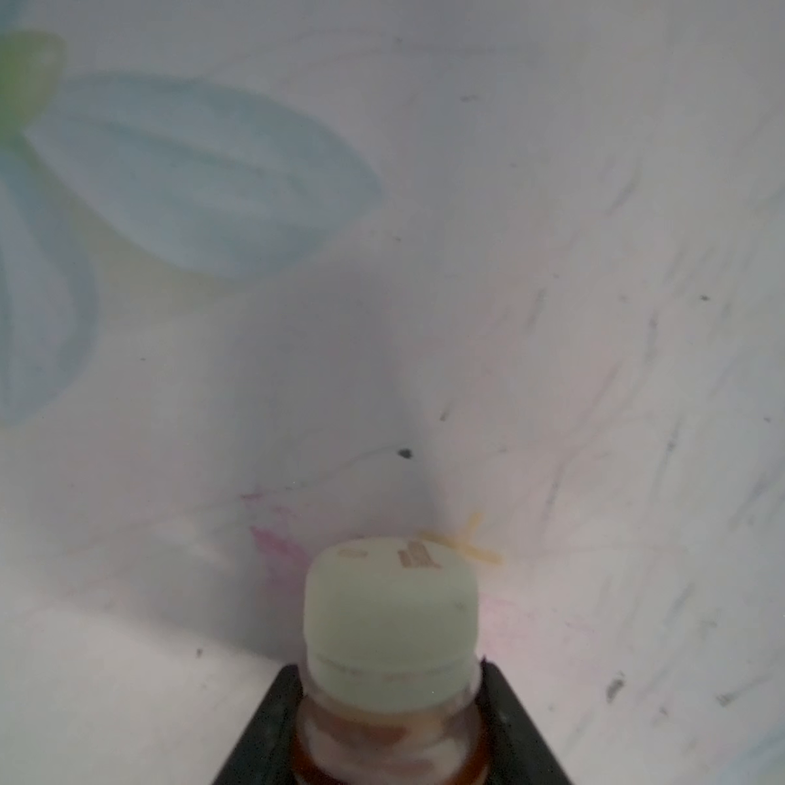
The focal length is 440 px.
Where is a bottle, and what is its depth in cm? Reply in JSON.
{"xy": [391, 726], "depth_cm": 6.9}
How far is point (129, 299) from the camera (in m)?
0.08
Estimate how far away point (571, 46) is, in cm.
9.4
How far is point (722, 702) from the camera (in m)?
0.13
